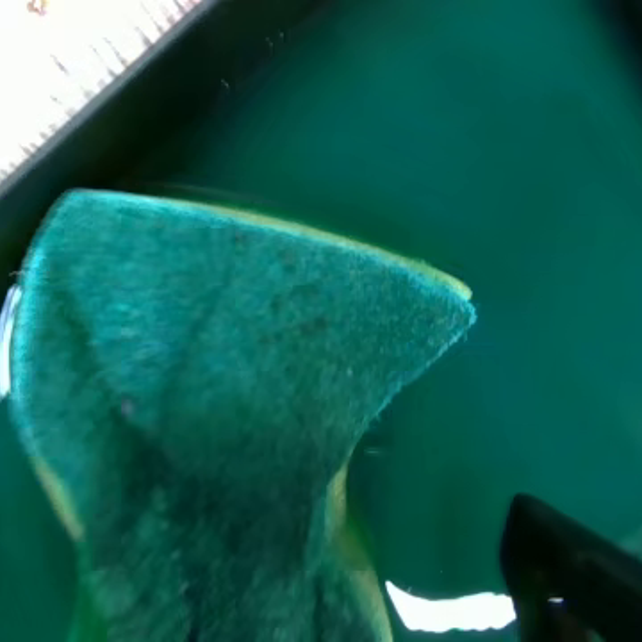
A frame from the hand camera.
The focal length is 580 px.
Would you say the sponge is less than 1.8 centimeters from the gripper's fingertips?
No.
